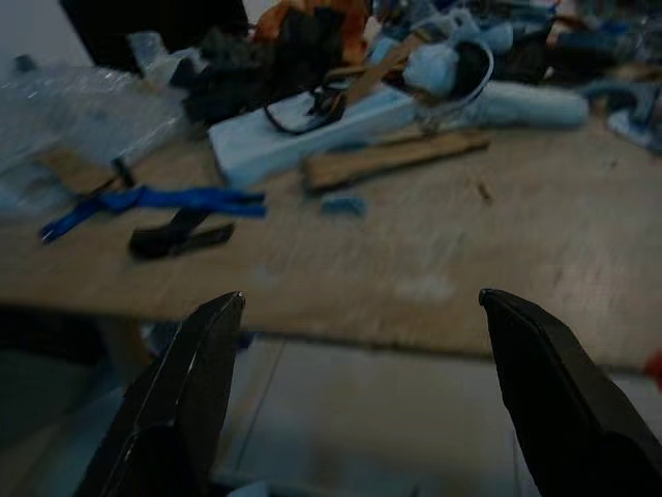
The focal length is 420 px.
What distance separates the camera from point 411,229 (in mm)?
247

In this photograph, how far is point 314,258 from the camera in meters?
0.242

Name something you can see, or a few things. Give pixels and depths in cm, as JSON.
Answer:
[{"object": "blue strap", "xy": [156, 203], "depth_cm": 32.4}, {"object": "white block", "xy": [309, 125], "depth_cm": 35.4}]

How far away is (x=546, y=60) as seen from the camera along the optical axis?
1.184ft

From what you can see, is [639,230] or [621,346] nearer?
[621,346]

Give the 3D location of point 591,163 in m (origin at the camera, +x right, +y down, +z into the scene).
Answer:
(0.166, -0.049, 0.265)

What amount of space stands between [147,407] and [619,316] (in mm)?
188

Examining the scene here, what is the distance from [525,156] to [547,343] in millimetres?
237

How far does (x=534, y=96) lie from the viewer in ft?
1.068

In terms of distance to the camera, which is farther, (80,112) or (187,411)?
(80,112)

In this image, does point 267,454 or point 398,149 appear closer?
point 398,149

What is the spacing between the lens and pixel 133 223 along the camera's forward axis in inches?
12.32

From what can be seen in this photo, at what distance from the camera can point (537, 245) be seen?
0.715ft

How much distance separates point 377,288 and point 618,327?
0.346 feet

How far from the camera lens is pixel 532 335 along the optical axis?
0.273 ft

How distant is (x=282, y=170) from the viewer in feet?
1.080

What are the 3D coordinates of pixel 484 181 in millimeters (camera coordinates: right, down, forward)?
(100, -38, 271)

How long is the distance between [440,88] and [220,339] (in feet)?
1.163
